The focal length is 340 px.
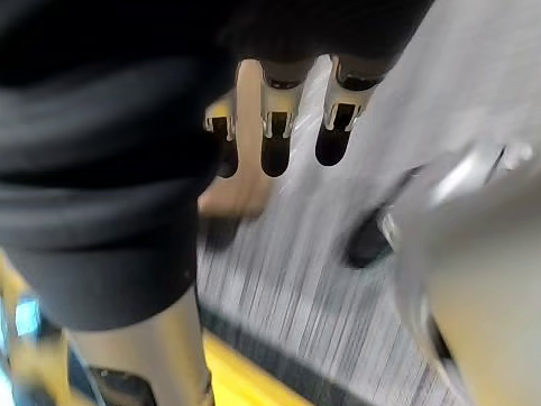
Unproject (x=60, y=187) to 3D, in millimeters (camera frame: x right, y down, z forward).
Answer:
(-33, -2, 52)

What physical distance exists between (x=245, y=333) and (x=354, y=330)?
23.0 centimetres

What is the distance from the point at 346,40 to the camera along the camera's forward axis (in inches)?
2.88

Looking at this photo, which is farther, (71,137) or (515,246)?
(515,246)

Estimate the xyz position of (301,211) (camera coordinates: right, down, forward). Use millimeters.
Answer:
(56, 15, 626)

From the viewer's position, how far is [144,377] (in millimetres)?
75

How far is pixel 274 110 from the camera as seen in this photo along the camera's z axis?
0.467 ft

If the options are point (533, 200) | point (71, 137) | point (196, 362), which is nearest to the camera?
point (71, 137)

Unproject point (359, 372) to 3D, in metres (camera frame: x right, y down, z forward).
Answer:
(0.147, 0.280, 0.551)

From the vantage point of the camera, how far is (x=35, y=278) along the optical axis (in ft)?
0.20

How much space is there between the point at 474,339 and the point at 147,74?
126 mm

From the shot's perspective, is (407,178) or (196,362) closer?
(196,362)

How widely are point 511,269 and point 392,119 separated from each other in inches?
18.84

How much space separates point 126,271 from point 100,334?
1.6 cm

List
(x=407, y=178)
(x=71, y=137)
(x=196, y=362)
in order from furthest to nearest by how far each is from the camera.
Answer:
(x=407, y=178) > (x=196, y=362) > (x=71, y=137)

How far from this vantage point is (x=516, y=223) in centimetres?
11.2

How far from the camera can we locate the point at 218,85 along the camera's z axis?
0.186ft

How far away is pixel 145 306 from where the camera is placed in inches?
2.61

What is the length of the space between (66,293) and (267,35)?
0.06m

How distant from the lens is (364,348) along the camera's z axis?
55.1cm

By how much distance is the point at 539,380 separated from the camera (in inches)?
3.86

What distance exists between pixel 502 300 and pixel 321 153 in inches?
3.81
